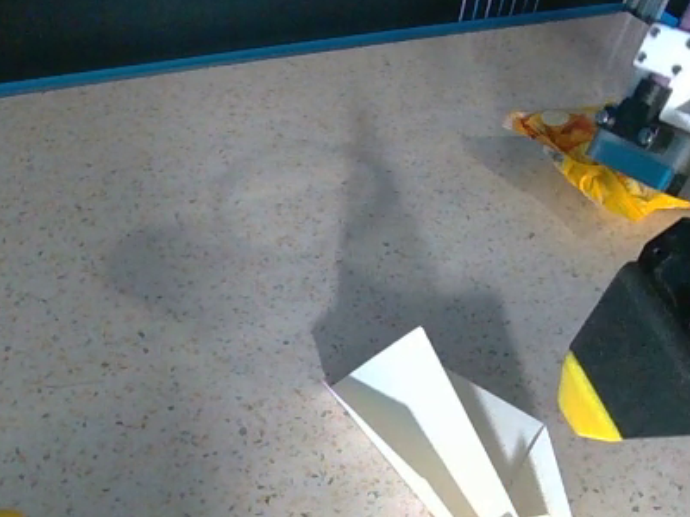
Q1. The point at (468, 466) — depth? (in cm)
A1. roughly 31.3 cm

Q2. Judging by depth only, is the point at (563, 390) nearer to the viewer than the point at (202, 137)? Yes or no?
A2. yes

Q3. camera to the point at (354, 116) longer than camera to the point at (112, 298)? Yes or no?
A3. yes

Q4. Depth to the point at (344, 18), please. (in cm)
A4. roughly 69.9 cm

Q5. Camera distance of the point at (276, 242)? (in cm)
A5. roughly 44.2 cm

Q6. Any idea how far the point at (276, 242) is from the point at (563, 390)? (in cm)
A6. roughly 23.9 cm

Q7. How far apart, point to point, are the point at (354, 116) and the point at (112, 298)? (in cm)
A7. roughly 27.1 cm

